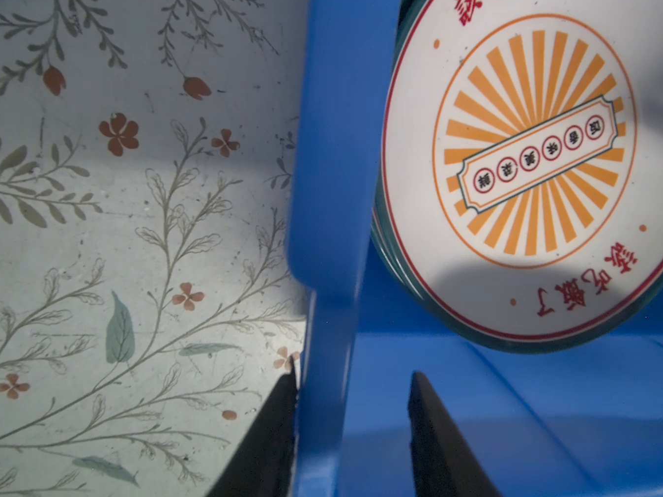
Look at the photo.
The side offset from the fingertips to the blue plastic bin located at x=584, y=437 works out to 98 mm to the right.
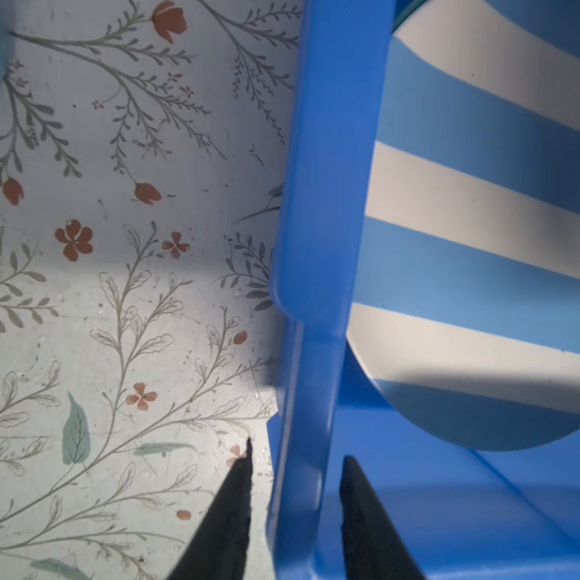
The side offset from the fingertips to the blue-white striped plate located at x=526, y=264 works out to 113 mm to the right.
